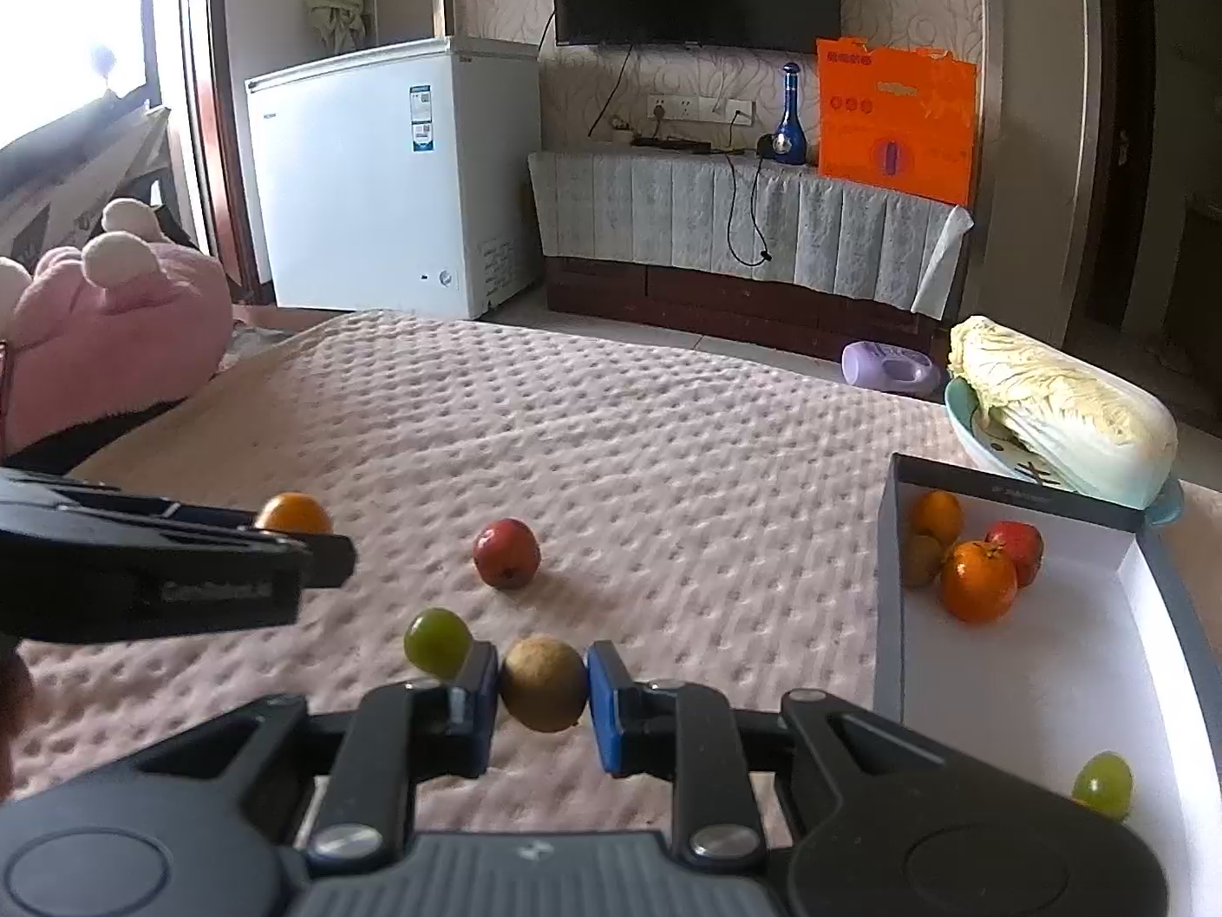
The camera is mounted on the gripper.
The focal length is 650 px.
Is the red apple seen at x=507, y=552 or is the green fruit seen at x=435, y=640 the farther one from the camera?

red apple

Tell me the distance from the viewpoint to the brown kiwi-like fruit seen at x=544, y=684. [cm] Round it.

13

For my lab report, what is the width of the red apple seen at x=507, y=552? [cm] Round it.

3

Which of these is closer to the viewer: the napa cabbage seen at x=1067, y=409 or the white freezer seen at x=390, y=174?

napa cabbage

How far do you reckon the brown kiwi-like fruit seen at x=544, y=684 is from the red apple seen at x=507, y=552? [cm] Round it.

16

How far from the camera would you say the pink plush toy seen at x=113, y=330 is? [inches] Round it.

16

